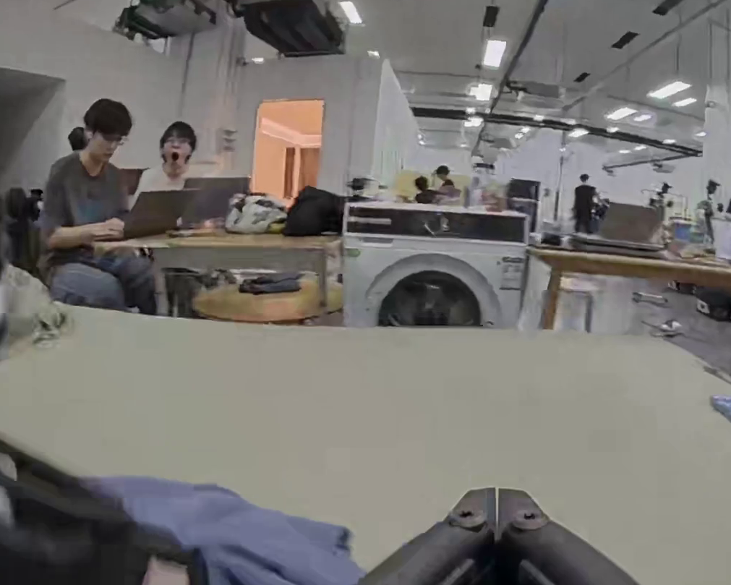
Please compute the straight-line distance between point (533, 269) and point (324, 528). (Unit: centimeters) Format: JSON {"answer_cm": 118.3}
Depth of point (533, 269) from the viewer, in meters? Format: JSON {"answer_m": 1.297}
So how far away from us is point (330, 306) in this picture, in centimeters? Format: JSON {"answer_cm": 156.1}
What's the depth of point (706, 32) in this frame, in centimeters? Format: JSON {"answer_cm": 402.1}
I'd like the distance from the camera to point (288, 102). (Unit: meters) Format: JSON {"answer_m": 5.967}
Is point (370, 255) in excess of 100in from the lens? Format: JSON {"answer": false}
